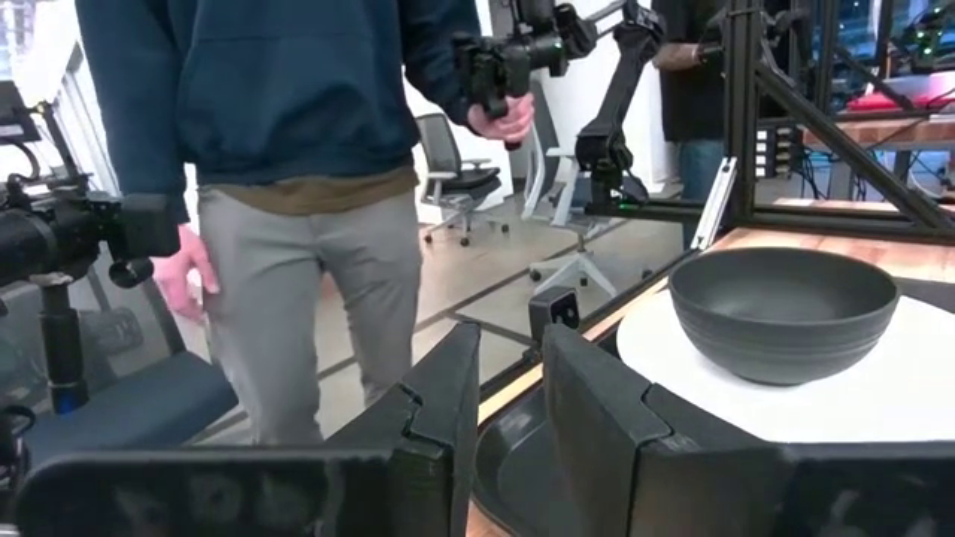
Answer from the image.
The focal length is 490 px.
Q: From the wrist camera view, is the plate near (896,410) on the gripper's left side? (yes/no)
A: No.
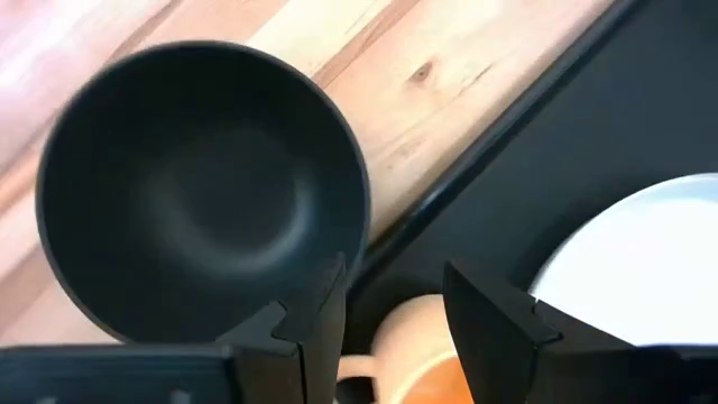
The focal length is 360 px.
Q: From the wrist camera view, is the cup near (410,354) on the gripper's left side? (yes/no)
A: No.
